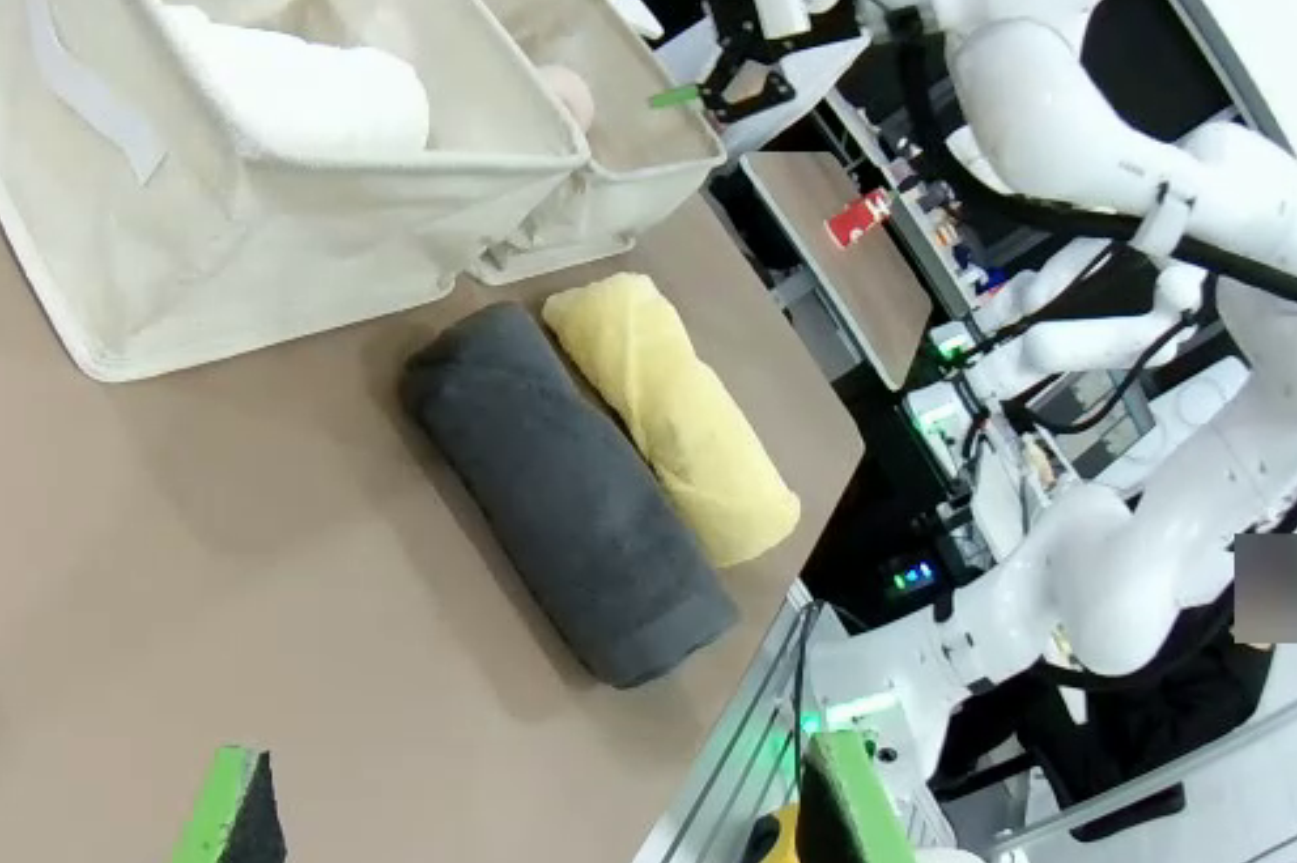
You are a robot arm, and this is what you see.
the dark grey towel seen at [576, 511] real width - 3.2 inches.
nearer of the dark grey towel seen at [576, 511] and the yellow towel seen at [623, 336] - The dark grey towel.
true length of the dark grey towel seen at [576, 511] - 8.1 inches.
